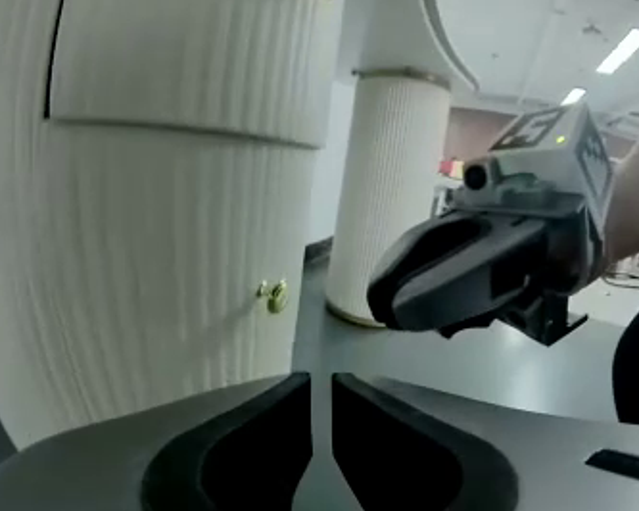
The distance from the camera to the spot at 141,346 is 16.6cm.
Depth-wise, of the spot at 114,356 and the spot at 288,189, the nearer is the spot at 114,356.
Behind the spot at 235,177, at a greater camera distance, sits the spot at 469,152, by 510.8cm.
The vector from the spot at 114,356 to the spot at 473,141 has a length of 647.8cm.
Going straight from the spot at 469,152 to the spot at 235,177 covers 630.1cm.
